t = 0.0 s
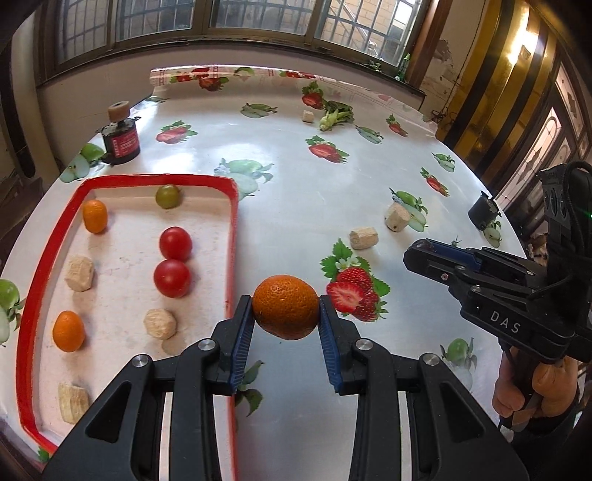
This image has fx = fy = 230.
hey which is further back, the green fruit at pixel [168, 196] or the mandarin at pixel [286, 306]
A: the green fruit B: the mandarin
A: the green fruit
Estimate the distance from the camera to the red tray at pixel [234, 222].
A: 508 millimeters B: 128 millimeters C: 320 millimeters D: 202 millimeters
D: 202 millimeters
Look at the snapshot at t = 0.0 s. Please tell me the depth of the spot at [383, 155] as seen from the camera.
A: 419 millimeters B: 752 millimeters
A: 419 millimeters
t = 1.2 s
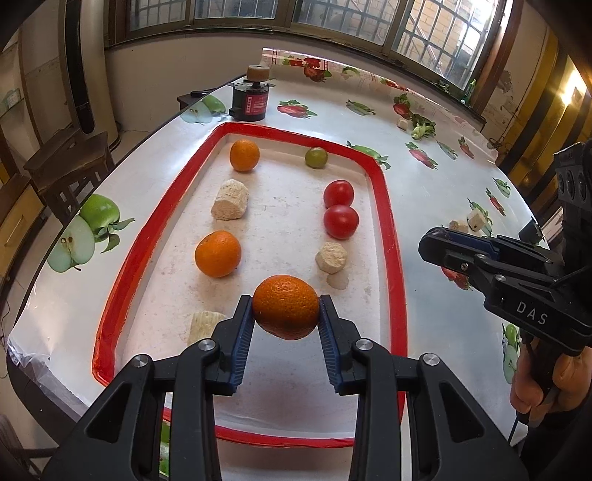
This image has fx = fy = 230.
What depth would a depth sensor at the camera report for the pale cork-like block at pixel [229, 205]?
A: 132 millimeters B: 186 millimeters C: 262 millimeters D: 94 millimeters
B: 186 millimeters
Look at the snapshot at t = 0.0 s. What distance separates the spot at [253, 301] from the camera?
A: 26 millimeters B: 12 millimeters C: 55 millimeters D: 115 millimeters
D: 115 millimeters
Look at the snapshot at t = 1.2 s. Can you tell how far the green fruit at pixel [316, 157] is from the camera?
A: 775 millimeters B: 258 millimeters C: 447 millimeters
B: 258 millimeters
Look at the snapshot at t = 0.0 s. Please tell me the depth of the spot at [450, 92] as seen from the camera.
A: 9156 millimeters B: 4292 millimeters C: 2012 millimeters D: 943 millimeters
D: 943 millimeters
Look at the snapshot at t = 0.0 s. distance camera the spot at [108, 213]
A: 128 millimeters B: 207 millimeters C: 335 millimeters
B: 207 millimeters
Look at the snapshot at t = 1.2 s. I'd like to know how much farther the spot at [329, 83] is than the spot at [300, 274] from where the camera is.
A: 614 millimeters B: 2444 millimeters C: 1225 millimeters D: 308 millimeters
D: 308 millimeters
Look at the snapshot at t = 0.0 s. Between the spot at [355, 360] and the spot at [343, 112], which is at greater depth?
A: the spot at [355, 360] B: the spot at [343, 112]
B: the spot at [343, 112]
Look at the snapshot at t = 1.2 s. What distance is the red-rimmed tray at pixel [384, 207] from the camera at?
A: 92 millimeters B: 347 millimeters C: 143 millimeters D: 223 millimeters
D: 223 millimeters
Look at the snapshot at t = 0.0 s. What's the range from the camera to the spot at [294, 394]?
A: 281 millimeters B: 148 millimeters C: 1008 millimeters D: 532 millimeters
B: 148 millimeters
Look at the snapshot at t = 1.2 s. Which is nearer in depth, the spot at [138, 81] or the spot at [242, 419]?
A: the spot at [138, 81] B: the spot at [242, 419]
B: the spot at [242, 419]
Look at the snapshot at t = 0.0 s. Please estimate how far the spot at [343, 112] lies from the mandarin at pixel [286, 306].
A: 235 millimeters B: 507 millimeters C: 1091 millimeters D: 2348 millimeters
B: 507 millimeters
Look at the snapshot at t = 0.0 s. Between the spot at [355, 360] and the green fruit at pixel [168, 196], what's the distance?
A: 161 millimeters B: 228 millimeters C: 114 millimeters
B: 228 millimeters
